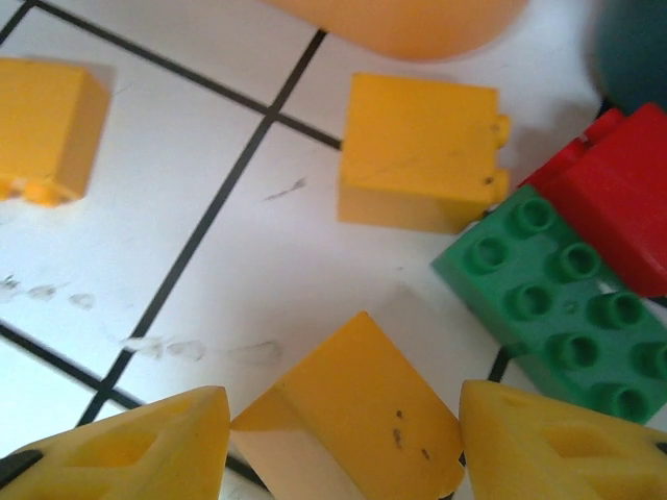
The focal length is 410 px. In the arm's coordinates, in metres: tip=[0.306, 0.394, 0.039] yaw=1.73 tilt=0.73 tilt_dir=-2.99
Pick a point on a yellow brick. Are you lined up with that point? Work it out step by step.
Yellow brick: pixel (348, 402)
Where the gripper would land, going straight down: (342, 406)
Gap right in the picture ~ 0.001 m
Gap up in the picture ~ 0.002 m
Picture right, in the arm's axes = (cos(yaw), sin(yaw)) = (cos(1.73), sin(1.73)) = (-0.159, 0.987)
Picture up, in the arm's axes = (-sin(yaw), cos(yaw)) = (-0.987, -0.159)
Move = gap right * picture right + gap up * picture up = 0.001 * (-0.159, 0.987) + 0.002 * (-0.987, -0.159) = (-0.002, 0.001) m
Target = tip + move = (0.306, 0.394) + (-0.002, 0.001) = (0.304, 0.395) m
Length of the move = sqrt((-0.002)**2 + 0.001**2) = 0.002 m
Lined up (within 0.02 m)? 0.002 < 0.02, so yes
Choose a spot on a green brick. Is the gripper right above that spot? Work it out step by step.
Green brick: pixel (553, 311)
Where the gripper would land, going straight down: (342, 406)
Gap right in the picture ~ 0.055 m
Gap up in the picture ~ 0.021 m
Picture right, in the arm's axes = (cos(yaw), sin(yaw)) = (cos(1.73), sin(1.73)) = (-0.159, 0.987)
Picture up, in the arm's axes = (-sin(yaw), cos(yaw)) = (-0.987, -0.159)
Move = gap right * picture right + gap up * picture up = 0.055 * (-0.159, 0.987) + 0.021 * (-0.987, -0.159) = (-0.029, 0.051) m
Target = tip + move = (0.306, 0.394) + (-0.029, 0.051) = (0.277, 0.445) m
Length of the move = sqrt((-0.029)**2 + 0.051**2) = 0.059 m
Lined up (within 0.02 m)? 0.059 >= 0.02, so no
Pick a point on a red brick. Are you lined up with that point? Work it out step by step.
Red brick: pixel (615, 198)
Where the gripper would land, going straight down: (342, 406)
Gap right in the picture ~ 0.067 m
Gap up in the picture ~ 0.047 m
Picture right, in the arm's axes = (cos(yaw), sin(yaw)) = (cos(1.73), sin(1.73)) = (-0.159, 0.987)
Picture up, in the arm's axes = (-sin(yaw), cos(yaw)) = (-0.987, -0.159)
Move = gap right * picture right + gap up * picture up = 0.067 * (-0.159, 0.987) + 0.047 * (-0.987, -0.159) = (-0.057, 0.059) m
Target = tip + move = (0.306, 0.394) + (-0.057, 0.059) = (0.249, 0.453) m
Length of the move = sqrt((-0.057)**2 + 0.059**2) = 0.082 m
Lined up (within 0.02 m)? 0.082 >= 0.02, so no
